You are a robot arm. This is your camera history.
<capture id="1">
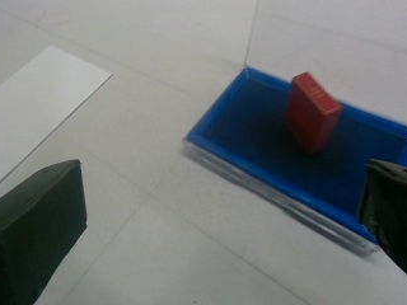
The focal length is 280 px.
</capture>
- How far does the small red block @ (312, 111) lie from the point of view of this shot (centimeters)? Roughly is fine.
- 16cm
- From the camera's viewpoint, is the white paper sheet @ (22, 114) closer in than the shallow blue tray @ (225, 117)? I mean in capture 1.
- No
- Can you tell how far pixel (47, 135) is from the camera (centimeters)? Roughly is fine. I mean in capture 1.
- 24cm
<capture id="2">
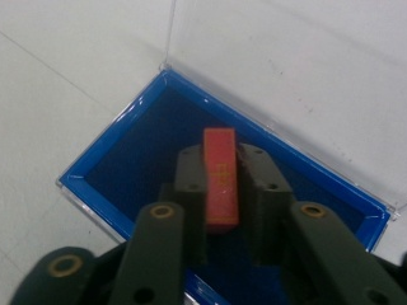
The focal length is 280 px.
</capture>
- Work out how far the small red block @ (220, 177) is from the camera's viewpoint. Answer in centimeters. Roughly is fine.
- 9cm
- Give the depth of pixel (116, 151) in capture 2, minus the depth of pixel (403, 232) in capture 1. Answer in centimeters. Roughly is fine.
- 6cm
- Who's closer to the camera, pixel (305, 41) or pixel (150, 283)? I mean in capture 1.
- Pixel (150, 283)
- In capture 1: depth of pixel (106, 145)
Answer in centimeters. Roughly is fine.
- 23cm
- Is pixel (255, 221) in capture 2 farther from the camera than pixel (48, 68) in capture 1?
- No
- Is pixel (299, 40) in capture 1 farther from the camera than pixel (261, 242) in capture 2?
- Yes
